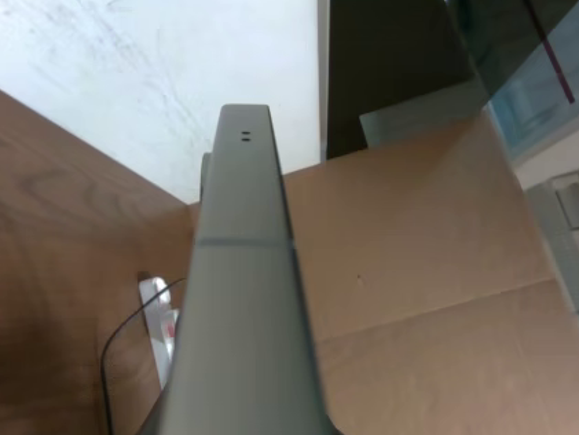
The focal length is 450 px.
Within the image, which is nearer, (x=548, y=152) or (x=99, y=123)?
(x=99, y=123)

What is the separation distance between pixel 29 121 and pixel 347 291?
76.6 cm

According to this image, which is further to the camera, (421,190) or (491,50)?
(491,50)

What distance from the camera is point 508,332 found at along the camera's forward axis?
1.02 m

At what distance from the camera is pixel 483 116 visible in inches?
42.61

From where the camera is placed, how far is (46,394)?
0.40 metres

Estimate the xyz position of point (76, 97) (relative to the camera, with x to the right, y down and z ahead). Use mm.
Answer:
(-259, -146, 520)

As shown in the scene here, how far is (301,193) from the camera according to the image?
1.10 m

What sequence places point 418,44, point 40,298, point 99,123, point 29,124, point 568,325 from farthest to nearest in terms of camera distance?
point 568,325
point 418,44
point 99,123
point 29,124
point 40,298

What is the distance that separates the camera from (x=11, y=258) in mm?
401

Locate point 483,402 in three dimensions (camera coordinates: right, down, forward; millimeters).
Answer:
(414, 398, 1001)

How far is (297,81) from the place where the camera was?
67.2 cm

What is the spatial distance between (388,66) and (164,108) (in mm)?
536

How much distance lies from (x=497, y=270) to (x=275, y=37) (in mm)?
766

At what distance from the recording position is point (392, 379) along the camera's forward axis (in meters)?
1.02

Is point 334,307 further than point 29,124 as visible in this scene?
Yes

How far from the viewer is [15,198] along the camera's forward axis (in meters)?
0.43

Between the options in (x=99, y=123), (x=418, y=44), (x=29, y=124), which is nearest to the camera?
(x=29, y=124)

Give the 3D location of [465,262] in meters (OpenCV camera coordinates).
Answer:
(0.394, 0.101, 1.045)

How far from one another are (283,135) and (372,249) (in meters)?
0.37

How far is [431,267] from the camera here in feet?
3.45

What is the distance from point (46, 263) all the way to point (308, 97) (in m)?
0.47

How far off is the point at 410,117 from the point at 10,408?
3.267 ft
